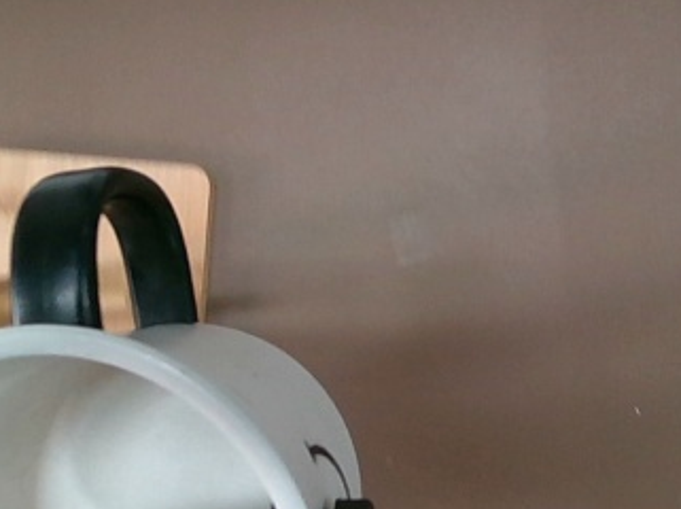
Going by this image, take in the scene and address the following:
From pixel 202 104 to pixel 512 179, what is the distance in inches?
7.79

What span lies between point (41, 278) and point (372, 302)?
0.362 meters

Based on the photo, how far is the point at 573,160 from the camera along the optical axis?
0.496 metres

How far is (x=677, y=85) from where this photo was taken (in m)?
0.489

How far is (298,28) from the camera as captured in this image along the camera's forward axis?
509mm

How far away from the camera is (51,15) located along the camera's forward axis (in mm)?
524

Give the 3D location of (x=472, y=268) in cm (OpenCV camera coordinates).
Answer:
(8.1, 0.8, 50.5)

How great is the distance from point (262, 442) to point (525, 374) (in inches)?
15.43

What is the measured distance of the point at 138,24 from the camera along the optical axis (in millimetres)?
519

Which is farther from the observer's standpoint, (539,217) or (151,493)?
(539,217)

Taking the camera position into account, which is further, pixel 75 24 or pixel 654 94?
pixel 75 24

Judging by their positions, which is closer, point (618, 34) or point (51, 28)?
point (618, 34)

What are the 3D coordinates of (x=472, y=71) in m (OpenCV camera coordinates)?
(0.081, -0.113, 0.500)

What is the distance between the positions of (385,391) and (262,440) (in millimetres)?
383

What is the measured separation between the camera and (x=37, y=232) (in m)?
0.162

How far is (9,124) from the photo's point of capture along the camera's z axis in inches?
20.82

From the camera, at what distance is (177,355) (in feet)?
0.476
